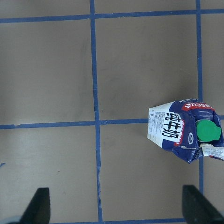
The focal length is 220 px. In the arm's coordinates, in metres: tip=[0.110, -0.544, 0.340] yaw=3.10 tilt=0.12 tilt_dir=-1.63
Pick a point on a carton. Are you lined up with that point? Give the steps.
Carton: pixel (184, 131)
Where the gripper would land: (104, 138)
Gap right in the picture ≈ 0.123 m
Gap up in the picture ≈ 0.026 m
Picture right, in the arm's axes = (cos(yaw), sin(yaw)) = (cos(3.10), sin(3.10)) = (-0.999, 0.042)
Picture up, in the arm's axes = (-sin(yaw), cos(yaw)) = (-0.042, -0.999)
Move = gap right · picture right + gap up · picture up = 0.123 · (-0.999, 0.042) + 0.026 · (-0.042, -0.999) = (-0.124, -0.021) m
Target = tip + move = (0.110, -0.544) + (-0.124, -0.021) = (-0.014, -0.565) m
Distance to move = √((-0.124)² + (-0.021)²) = 0.126 m
Lined up (within 0.02 m)? 0.126 ≥ 0.02, so no
